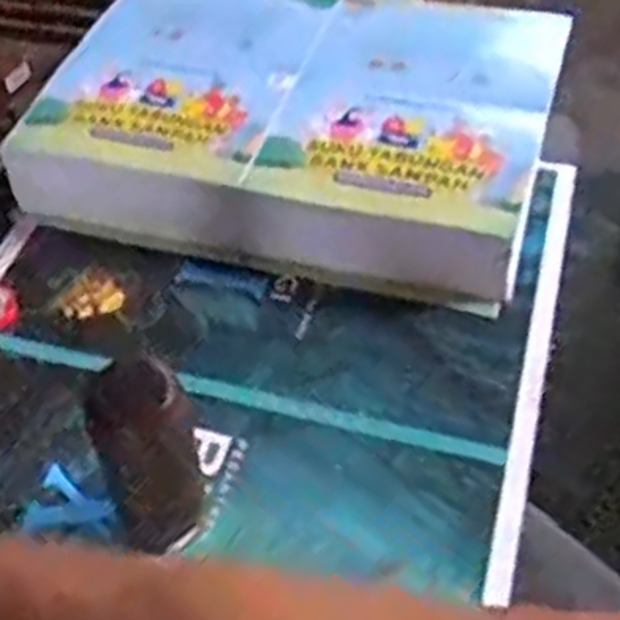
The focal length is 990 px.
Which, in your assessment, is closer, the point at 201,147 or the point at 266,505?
the point at 266,505

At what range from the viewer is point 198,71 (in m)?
0.644

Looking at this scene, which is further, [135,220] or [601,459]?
[601,459]

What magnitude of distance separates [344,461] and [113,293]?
17.1 centimetres

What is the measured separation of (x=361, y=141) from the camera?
57.8 centimetres

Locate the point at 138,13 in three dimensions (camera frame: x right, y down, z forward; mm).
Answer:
(-118, -205, 669)

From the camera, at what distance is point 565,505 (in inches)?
52.47

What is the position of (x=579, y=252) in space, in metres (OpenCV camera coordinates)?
(0.322, -0.070, 1.211)

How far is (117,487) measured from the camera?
1.617 feet

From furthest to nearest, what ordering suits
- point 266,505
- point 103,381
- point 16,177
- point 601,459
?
point 601,459 → point 16,177 → point 103,381 → point 266,505

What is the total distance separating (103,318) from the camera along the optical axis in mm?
561

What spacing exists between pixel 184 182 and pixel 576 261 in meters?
0.757

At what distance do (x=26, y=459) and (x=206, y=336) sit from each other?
0.388 ft

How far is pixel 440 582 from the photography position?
454 mm

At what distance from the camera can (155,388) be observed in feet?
1.740

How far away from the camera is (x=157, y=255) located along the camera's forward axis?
60.0 centimetres

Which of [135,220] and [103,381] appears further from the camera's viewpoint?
[135,220]

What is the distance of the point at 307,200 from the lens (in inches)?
21.37

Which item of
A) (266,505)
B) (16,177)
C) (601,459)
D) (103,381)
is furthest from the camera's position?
(601,459)

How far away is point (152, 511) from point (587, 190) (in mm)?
810

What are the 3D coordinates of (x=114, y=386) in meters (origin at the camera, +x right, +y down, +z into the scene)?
(-0.105, 0.041, 0.532)

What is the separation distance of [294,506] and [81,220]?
23.9 centimetres

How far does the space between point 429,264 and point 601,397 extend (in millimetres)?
794
